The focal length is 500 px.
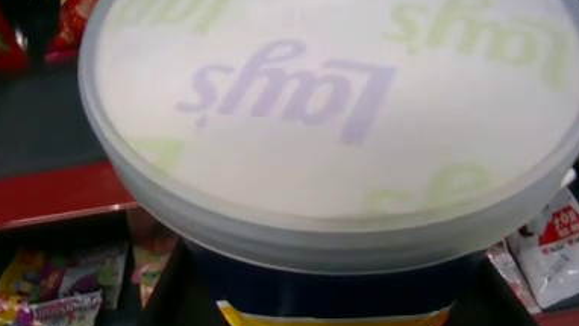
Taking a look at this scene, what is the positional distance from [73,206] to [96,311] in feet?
1.323

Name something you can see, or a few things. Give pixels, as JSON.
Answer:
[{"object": "white lid", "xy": [343, 90]}]

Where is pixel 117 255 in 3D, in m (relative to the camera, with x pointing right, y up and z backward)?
(-0.291, -0.158, -0.820)

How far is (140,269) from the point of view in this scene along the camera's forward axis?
782 millimetres

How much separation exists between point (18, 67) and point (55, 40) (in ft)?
0.167

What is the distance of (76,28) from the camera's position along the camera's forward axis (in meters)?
0.486

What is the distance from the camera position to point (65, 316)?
716 millimetres

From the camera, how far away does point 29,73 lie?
50.1 cm

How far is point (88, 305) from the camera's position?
2.380 ft

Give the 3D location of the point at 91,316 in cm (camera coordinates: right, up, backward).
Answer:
(-29.5, -22.9, -71.4)

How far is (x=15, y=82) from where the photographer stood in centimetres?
49.0

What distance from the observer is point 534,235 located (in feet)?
2.392

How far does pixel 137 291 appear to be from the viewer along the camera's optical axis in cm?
76.6
